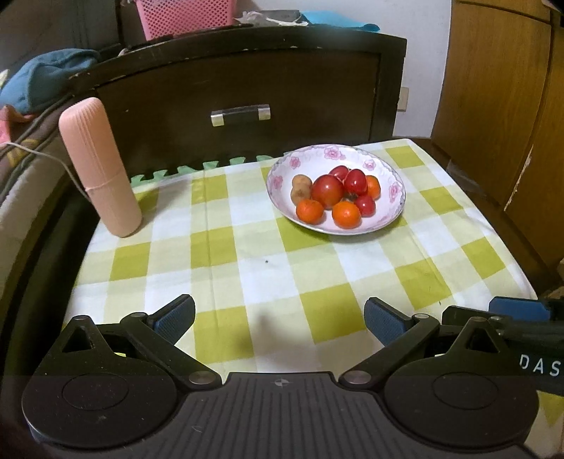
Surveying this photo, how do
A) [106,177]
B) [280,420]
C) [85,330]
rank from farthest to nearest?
1. [106,177]
2. [85,330]
3. [280,420]

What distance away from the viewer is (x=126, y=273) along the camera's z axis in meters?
0.285

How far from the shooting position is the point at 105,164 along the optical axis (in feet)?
0.802

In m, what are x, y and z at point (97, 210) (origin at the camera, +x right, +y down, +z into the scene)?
(-0.236, -0.037, 0.278)

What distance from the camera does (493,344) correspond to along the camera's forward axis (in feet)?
0.202

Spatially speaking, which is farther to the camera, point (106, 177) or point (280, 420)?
point (106, 177)

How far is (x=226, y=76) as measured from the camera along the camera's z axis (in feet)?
1.088

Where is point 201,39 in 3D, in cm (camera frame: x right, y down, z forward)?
(-11.2, -27.9, 27.9)

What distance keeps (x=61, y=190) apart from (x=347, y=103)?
19.17 inches

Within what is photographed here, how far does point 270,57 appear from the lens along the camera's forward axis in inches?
12.59

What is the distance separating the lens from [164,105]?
34.2 cm

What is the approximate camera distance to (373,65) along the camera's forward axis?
0.341 metres

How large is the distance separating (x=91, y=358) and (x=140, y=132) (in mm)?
412

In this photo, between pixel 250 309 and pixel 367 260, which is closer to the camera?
pixel 250 309

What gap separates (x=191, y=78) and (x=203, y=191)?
176 millimetres

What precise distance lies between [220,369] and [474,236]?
0.362 m

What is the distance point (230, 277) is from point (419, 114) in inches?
37.40

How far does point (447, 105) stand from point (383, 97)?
0.611m

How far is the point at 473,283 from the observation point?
0.258m

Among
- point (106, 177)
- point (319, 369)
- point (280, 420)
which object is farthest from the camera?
point (106, 177)

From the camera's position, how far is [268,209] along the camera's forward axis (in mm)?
354

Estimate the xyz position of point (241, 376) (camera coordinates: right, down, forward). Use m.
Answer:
(-0.010, 0.035, 0.061)

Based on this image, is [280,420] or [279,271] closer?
[280,420]
